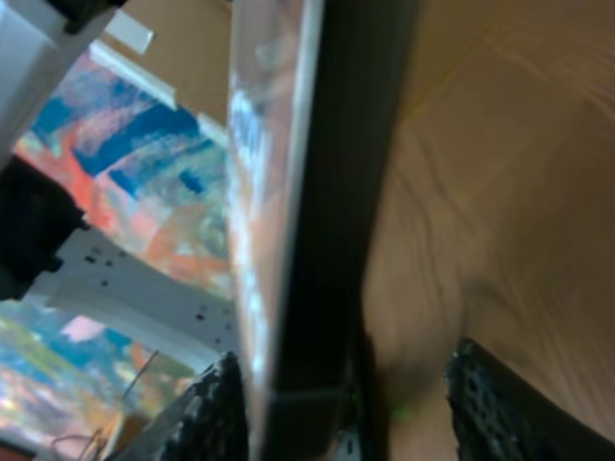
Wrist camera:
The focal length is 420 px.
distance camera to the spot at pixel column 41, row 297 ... 33 cm
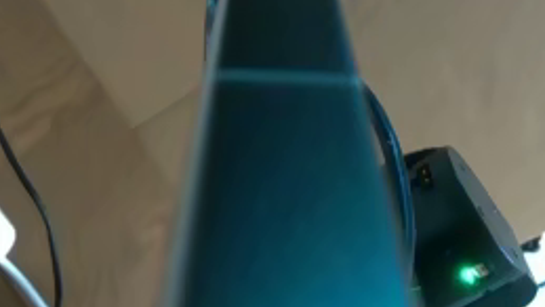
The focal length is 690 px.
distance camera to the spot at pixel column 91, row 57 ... 94 cm
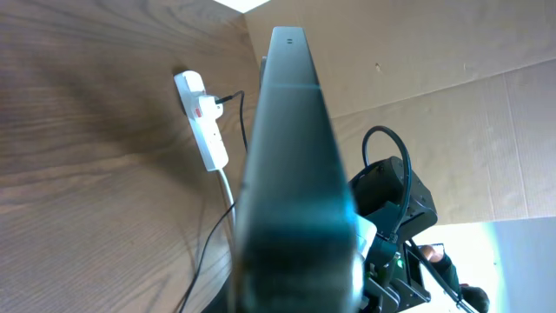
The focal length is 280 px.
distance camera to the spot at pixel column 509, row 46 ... 68 cm
